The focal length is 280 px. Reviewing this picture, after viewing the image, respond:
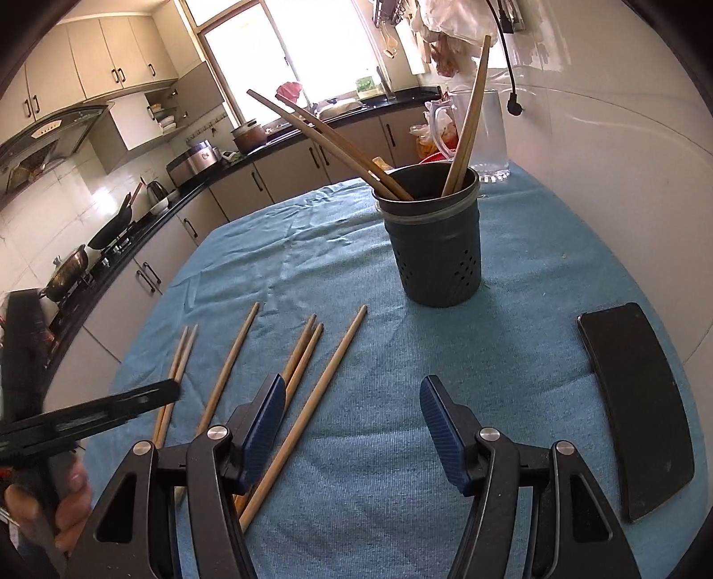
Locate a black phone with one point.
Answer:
[637, 410]

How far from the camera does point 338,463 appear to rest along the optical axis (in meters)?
0.157

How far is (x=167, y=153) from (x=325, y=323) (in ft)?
7.730

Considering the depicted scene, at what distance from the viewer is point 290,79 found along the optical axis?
1392 mm

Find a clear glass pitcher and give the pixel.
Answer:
(486,134)

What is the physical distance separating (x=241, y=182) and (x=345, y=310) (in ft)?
4.892

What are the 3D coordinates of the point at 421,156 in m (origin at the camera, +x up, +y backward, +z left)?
(0.678, -1.063, -0.315)

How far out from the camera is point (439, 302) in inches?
8.54

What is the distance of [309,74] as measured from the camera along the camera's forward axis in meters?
1.356

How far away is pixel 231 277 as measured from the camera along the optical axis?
1.255 feet

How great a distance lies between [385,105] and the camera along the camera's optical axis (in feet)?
3.524

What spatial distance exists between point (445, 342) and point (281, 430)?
14.1 centimetres

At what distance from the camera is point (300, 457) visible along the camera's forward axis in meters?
0.167

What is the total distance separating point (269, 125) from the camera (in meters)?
1.647

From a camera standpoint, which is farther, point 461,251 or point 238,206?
point 238,206

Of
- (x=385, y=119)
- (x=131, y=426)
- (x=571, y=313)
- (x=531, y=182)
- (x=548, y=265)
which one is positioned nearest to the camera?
(x=571, y=313)

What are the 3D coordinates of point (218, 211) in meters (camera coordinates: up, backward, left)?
(0.601, -1.485, 0.829)

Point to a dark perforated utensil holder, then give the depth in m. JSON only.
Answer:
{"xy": [435, 241], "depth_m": 0.175}

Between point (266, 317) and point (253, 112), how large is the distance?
2057 millimetres

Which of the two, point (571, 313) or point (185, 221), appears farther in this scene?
point (185, 221)
